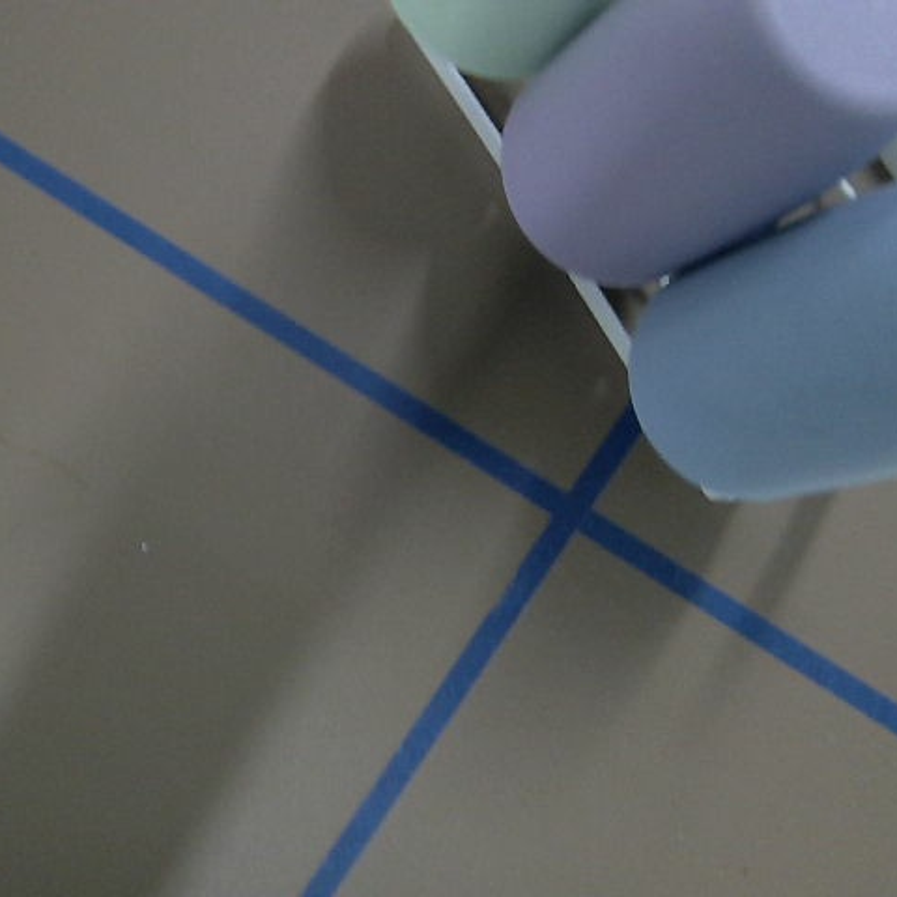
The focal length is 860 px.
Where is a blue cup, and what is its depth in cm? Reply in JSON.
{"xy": [798, 365], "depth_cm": 19.8}
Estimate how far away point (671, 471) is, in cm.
31.9
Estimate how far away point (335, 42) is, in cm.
32.9
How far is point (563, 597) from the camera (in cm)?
31.6
